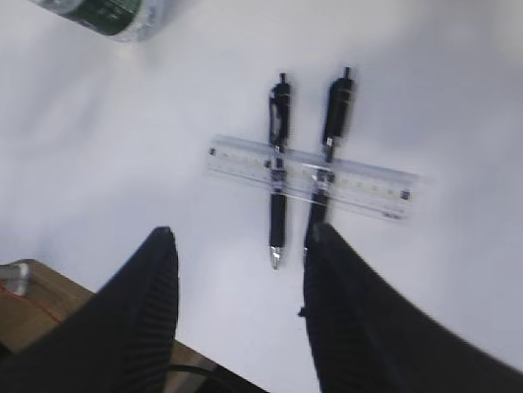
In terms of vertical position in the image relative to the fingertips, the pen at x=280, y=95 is further up.
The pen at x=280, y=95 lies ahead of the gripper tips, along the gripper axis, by 244mm.
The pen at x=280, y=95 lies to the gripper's right.
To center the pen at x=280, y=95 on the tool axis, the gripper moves 37mm to the right and 48mm down.
